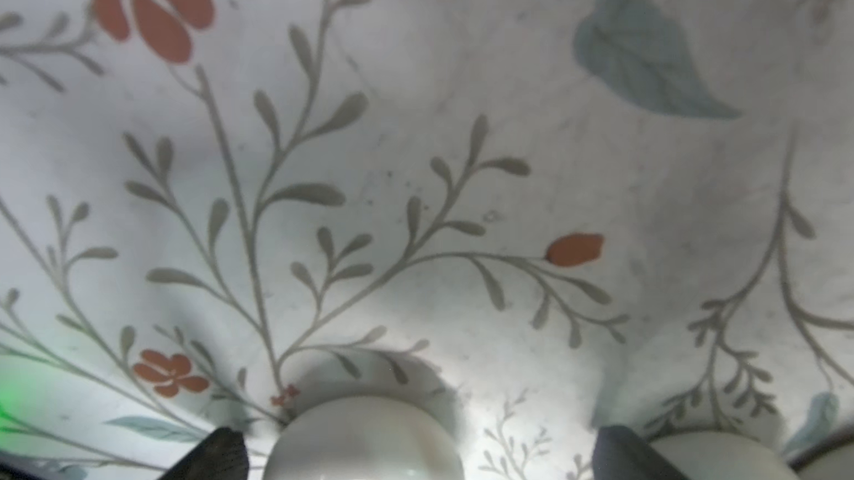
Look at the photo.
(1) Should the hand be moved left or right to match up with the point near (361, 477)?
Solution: Left.
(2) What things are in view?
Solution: In view are a pale surface with a leaf and flower pattern, rounded whitish objects, dark gripper tips and a green glow at the left.
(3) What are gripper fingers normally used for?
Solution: They are normally used to grasp and hold objects.
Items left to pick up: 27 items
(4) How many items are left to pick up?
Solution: There are 27 items left to pick up.
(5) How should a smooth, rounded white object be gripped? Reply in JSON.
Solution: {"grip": "gentle and centered", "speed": "slow", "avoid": "squeezing hard"}
